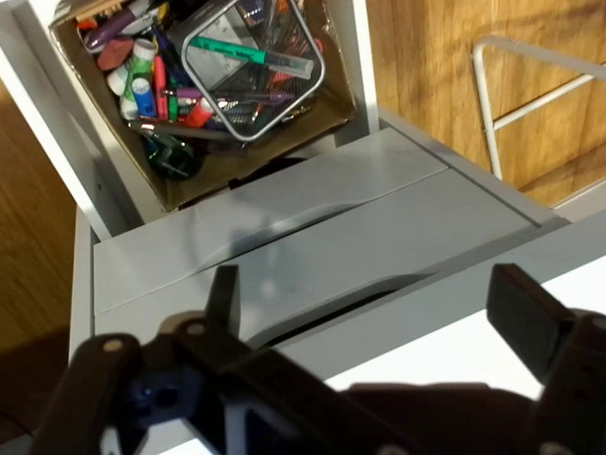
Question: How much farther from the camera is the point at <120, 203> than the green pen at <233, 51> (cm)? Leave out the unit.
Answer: 12.9

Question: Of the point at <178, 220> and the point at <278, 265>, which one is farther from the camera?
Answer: point at <178, 220>

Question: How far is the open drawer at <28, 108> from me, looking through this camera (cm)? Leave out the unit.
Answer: 37.1

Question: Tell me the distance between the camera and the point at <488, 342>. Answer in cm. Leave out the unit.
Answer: 28.9

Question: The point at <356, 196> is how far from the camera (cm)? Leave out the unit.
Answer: 40.7

